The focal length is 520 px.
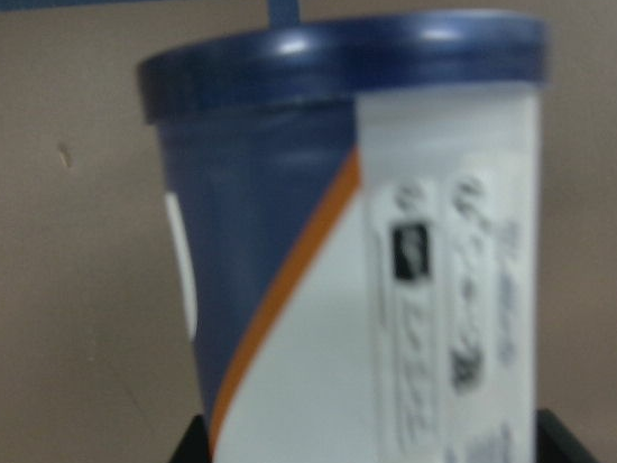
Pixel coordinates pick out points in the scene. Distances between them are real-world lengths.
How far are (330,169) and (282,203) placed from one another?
0.034 feet

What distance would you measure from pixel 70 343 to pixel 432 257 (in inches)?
5.18

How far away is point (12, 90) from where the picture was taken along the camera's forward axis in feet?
0.561

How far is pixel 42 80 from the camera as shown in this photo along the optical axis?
6.74 inches

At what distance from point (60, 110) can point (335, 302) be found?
0.127 m

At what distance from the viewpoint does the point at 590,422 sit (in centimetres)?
18.2

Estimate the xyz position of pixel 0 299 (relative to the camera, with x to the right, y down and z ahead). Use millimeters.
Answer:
(-101, 23, 174)

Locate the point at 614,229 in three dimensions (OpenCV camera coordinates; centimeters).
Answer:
(10.8, -0.1, 17.9)

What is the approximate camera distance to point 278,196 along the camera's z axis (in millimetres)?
92

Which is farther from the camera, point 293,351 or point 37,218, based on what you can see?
point 37,218

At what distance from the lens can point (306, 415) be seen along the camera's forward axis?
9.5cm

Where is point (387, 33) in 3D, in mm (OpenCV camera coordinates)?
(22, -56, 148)

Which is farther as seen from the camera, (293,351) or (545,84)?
(545,84)

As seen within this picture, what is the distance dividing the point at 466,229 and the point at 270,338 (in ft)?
0.170

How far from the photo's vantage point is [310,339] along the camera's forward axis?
93mm

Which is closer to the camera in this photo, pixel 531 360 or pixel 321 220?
pixel 321 220

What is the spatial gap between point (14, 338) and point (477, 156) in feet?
0.513

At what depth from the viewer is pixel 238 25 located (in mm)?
172

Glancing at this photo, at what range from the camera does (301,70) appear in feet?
0.303

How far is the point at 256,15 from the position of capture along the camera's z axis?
0.563ft

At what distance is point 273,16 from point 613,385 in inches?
6.88
